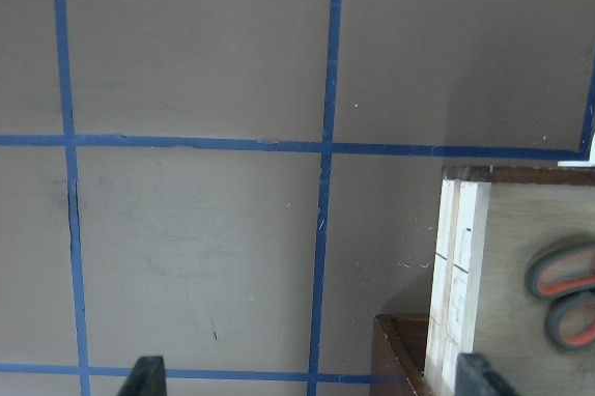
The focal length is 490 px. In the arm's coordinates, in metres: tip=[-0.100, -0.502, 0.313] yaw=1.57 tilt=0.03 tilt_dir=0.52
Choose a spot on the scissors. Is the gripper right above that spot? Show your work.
Scissors: at (561, 278)
Going straight down, the gripper lands at: (290, 206)
Offset right in the image ≈ 0.189 m
Offset up in the image ≈ -0.035 m
Image right, in the arm's axes = (cos(yaw), sin(yaw)) = (cos(1.57), sin(1.57)) = (0.001, 1.000)
Image up, in the arm's axes = (-sin(yaw), cos(yaw)) = (-1.000, 0.001)
Move = offset right × image right + offset up × image up = 0.189 × (0.001, 1.000) + (-0.035) × (-1.000, 0.001) = (0.035, 0.189) m
Goal = tip + move = (-0.100, -0.502) + (0.035, 0.189) = (-0.065, -0.313) m
Distance to move = √(0.035² + 0.189²) = 0.192 m
Lined up (within 0.02 m)? 0.192 ≥ 0.02, so no
